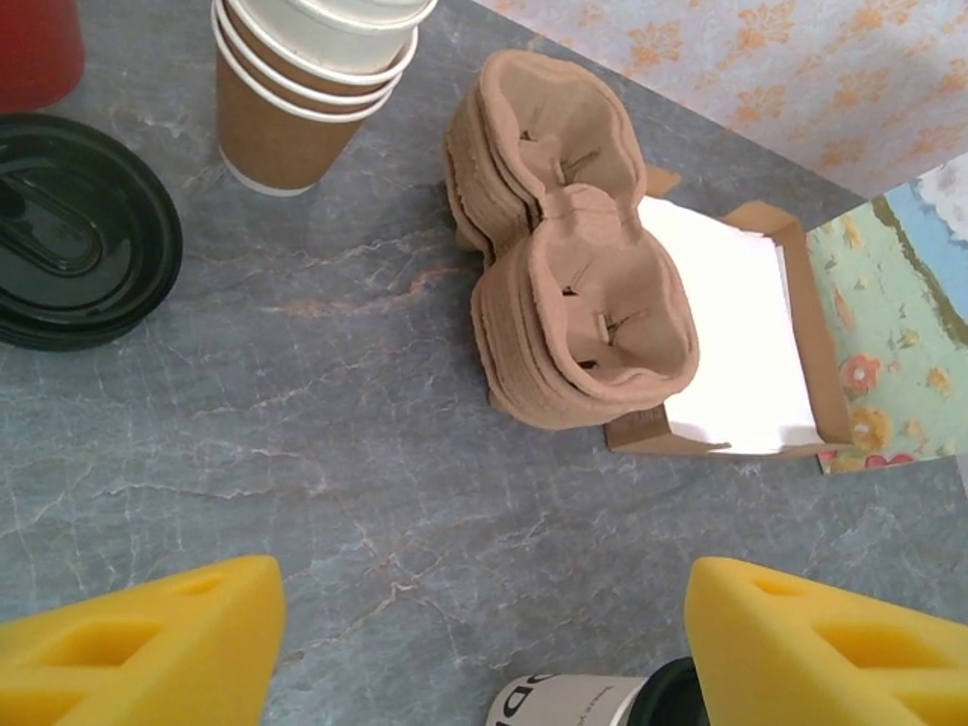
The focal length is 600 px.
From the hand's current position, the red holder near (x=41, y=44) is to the left.
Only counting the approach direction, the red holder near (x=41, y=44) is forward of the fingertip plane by 0.238 m.
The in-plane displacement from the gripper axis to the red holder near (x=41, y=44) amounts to 0.206 m left and 0.086 m up.
